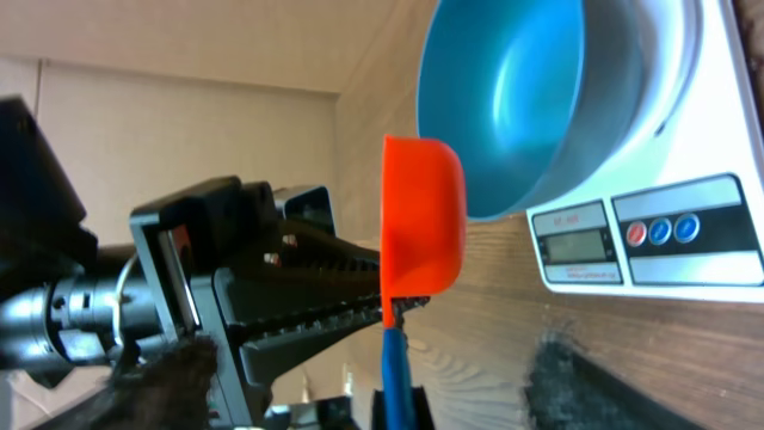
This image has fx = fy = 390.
<question>On which side should I place a label so it sits over the white scale seen at <651, 233>, left or right? Answer in JSON.</question>
<answer>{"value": "right"}</answer>
<question>Is there more horizontal room between the white scale seen at <651, 233> and the right edge of the photo than between it and the left edge? Answer in JSON.</question>
<answer>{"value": "no"}</answer>
